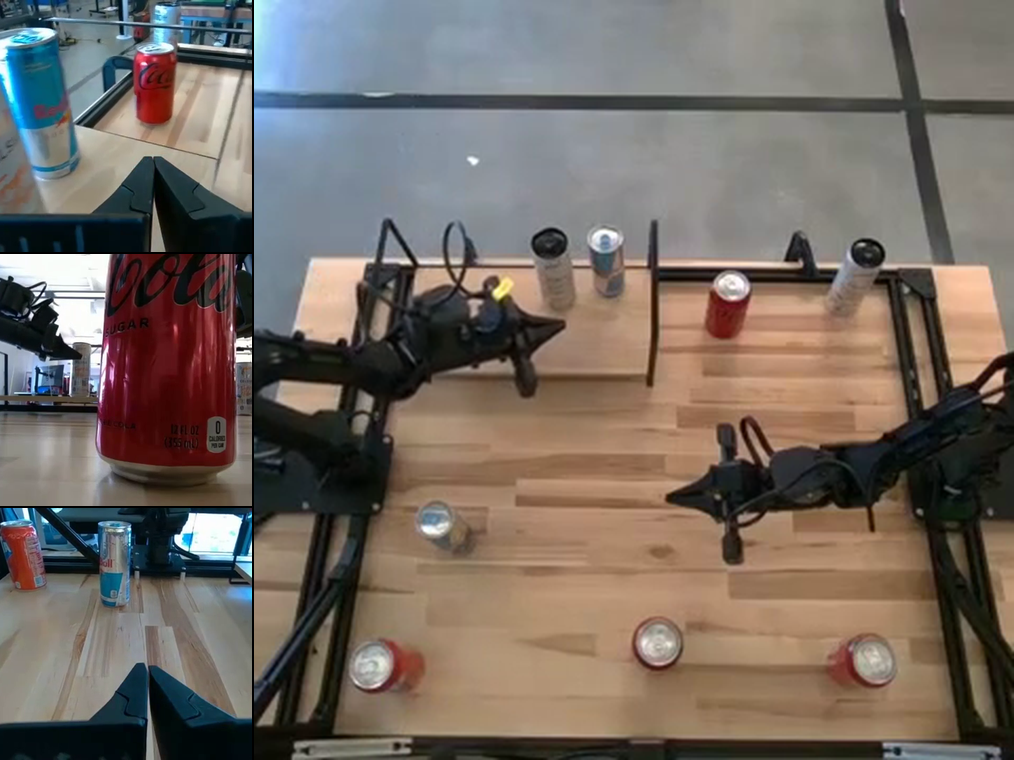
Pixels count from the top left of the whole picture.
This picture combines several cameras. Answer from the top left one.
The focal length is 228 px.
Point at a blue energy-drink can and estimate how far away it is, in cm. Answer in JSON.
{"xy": [37, 105], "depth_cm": 18.2}
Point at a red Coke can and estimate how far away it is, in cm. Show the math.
Position in the image: (154, 80)
Opposite edges: (154, 42), (154, 124)
Apparent span = 124 - 42 = 82 px
Physical span ≈ 12.7 cm
Depth = focal length * physical span / apparent span = 228 * 12.7 / 82 = 35.3 cm
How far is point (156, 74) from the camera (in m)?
0.330
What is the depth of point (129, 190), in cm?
7.0
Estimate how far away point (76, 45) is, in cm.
388.9
